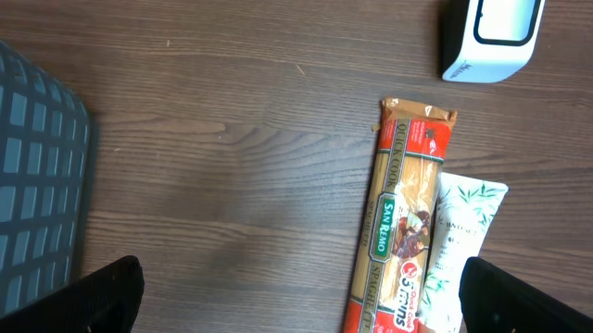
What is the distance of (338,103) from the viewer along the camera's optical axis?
1.297 ft

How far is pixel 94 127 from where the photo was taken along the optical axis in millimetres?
370

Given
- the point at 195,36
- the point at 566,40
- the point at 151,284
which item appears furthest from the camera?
the point at 566,40

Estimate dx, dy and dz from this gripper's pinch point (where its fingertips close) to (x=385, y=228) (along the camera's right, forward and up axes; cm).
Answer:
(10.3, 25.4, -3.8)

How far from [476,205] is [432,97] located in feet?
0.500

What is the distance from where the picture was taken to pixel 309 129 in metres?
0.390

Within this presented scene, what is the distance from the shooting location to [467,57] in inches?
13.90

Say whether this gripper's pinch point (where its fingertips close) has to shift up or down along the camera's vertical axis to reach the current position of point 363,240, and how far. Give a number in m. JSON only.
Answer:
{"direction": "down", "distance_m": 0.056}

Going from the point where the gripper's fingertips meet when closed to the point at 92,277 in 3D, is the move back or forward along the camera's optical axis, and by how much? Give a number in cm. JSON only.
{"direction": "back", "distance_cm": 2.1}

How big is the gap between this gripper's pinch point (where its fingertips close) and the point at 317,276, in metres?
0.299

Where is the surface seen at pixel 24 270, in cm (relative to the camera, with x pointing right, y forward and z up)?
(-24.4, 26.6, -9.2)

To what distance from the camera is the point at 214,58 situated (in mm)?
389

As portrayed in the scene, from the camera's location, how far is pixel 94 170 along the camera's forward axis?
0.366 metres

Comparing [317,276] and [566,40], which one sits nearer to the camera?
[317,276]

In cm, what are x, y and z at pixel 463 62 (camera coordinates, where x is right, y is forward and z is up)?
(20.0, 36.0, 12.7)

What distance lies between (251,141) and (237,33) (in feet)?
0.473

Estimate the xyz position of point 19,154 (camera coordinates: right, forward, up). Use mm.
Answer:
(-233, 249, 11)

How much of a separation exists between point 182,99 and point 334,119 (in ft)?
0.640

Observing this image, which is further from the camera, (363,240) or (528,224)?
(528,224)

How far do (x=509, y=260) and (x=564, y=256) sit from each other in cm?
7.9

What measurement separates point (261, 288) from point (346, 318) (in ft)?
0.359

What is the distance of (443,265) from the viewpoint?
1.134ft

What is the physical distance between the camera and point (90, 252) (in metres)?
0.359

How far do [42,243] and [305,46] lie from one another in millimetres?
364

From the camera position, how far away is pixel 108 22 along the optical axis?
1.256 feet

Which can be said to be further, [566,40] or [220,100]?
[566,40]

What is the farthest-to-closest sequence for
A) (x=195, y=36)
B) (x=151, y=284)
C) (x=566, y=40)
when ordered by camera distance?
(x=566, y=40) → (x=195, y=36) → (x=151, y=284)
